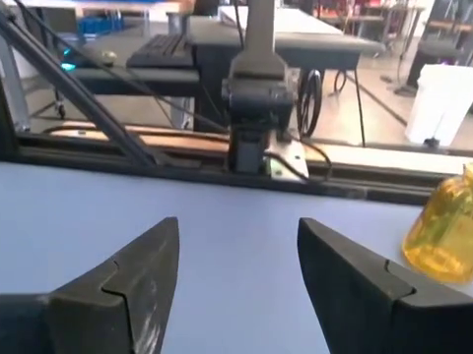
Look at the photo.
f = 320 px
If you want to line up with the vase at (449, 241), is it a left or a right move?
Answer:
right
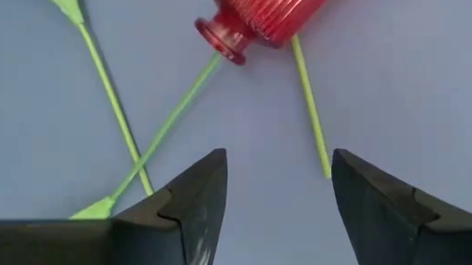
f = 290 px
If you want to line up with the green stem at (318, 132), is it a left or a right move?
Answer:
right
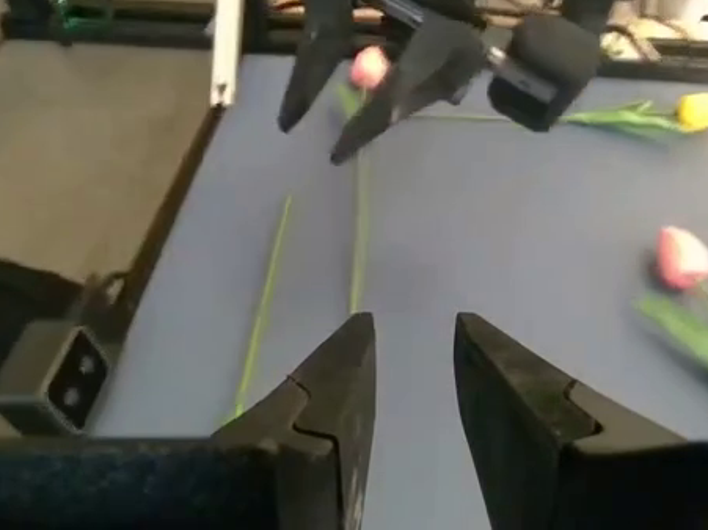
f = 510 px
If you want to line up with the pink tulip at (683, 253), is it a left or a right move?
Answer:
right
